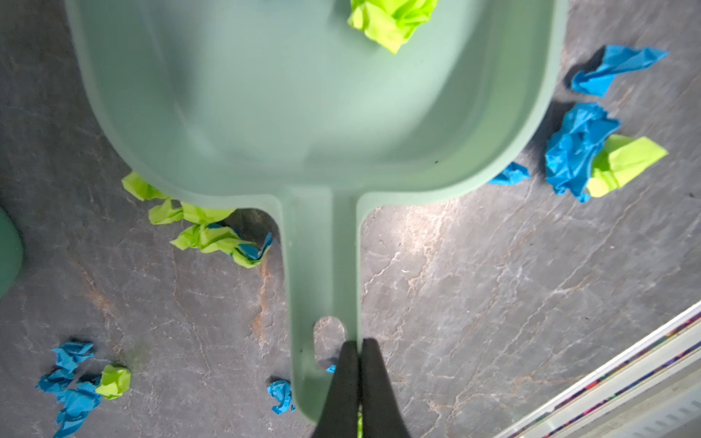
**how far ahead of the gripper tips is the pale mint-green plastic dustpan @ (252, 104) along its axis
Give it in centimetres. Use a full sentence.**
In the gripper's forward direction, the gap from the tips to the pale mint-green plastic dustpan @ (252, 104) measures 5.0 cm.

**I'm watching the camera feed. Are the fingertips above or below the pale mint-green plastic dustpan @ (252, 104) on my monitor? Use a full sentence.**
The fingertips appear below the pale mint-green plastic dustpan @ (252, 104) in the frame.

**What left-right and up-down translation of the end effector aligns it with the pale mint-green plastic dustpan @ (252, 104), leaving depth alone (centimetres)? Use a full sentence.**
Aiming the tool tip at the pale mint-green plastic dustpan @ (252, 104) without moving forward requires 4.1 cm to the left and 8.0 cm up.

